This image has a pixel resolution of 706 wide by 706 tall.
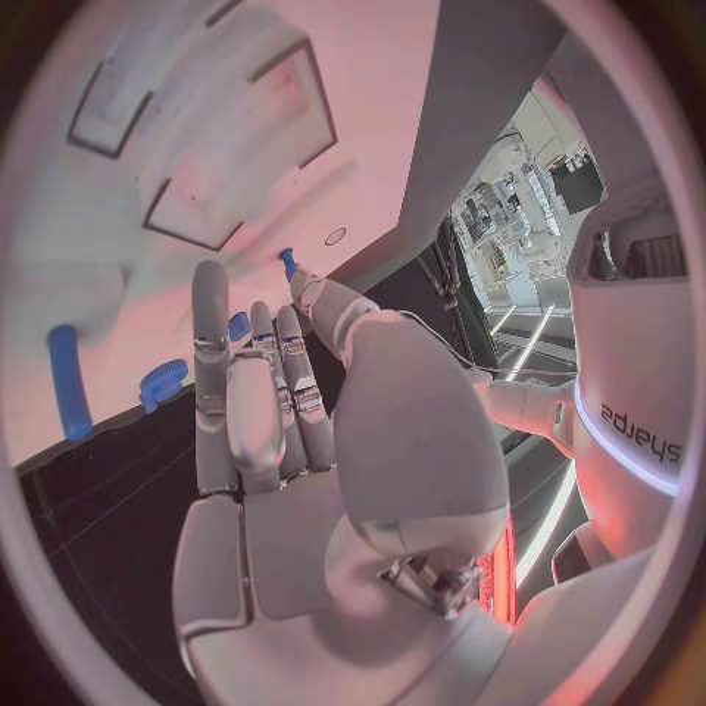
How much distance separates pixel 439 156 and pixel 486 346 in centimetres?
160.0

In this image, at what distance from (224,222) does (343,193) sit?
9.0cm

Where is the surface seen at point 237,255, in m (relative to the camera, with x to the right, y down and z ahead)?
(-0.070, -0.050, 0.111)

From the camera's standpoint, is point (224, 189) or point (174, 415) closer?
point (224, 189)

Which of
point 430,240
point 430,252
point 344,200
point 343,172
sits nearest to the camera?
point 343,172

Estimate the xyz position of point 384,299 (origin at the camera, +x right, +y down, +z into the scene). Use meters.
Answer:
(0.138, -0.154, 0.698)

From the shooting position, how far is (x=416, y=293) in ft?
2.314

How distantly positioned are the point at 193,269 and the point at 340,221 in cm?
11.9

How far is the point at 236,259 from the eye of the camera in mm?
113

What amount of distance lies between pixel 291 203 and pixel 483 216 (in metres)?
3.742

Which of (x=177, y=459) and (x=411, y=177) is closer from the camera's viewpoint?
(x=411, y=177)

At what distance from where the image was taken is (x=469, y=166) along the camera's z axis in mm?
186

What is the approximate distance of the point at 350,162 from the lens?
10.1 cm

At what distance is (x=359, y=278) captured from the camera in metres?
0.448

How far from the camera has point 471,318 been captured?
1335 mm

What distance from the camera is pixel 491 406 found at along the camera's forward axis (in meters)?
0.392

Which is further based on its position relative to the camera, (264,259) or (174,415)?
(174,415)

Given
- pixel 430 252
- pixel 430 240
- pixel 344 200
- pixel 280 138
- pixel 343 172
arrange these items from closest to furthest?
1. pixel 280 138
2. pixel 343 172
3. pixel 344 200
4. pixel 430 240
5. pixel 430 252

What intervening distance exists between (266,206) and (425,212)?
275 millimetres

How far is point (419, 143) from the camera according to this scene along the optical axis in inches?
4.43

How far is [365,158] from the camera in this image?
104 millimetres

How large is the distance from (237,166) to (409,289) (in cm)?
71.7

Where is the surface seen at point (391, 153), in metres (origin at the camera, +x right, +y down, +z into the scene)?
(0.032, -0.112, 0.111)
